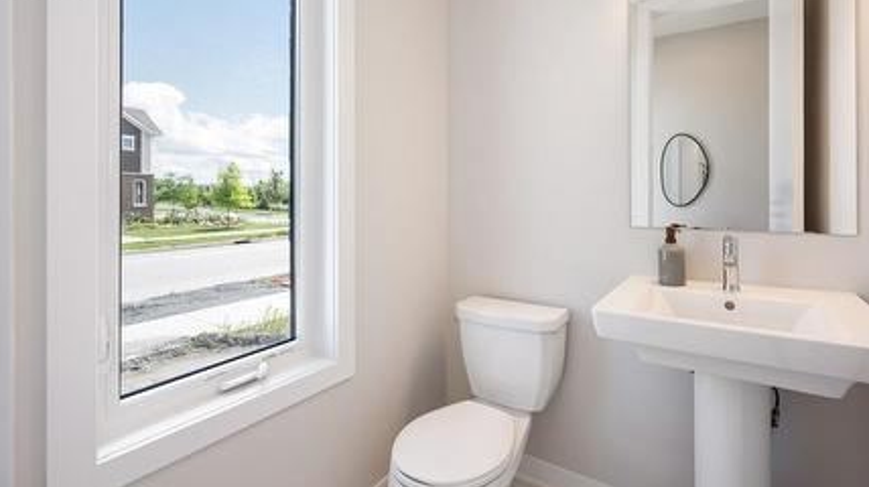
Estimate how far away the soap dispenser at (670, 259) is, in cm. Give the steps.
Edge pixels: (671, 224), (671, 286)
Actual size: about 20.2 cm
Size in the image = 286 - 224 = 62 px
Focal length: about 440 px
Distance = focal length * actual size / size in the image = 440 * 20.2 / 62 = 143.4 cm
